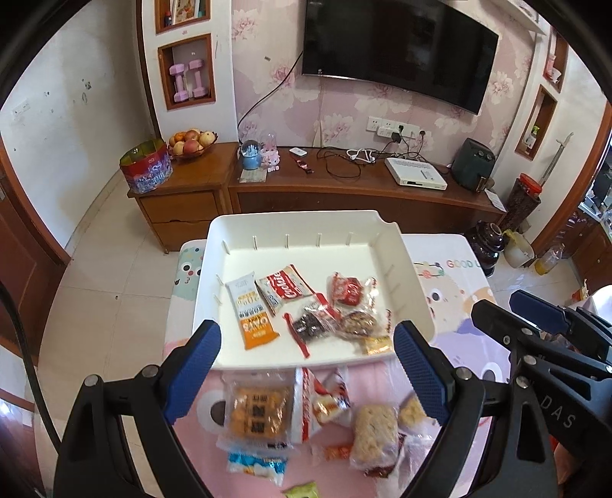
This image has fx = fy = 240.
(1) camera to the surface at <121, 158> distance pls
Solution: 29.6in, roughly.
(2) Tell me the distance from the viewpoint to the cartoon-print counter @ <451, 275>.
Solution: Depth: 16.7in.
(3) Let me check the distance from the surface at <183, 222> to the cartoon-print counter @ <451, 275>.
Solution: My estimate is 43.6in.
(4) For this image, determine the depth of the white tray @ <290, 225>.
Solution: I'd estimate 15.8in.
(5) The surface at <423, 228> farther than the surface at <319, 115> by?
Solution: The surface at <423, 228> is 7.1in farther back.
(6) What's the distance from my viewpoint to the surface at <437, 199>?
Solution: It's roughly 43.3in from the lens.
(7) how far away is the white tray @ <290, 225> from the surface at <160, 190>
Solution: They're about 31.2in apart.
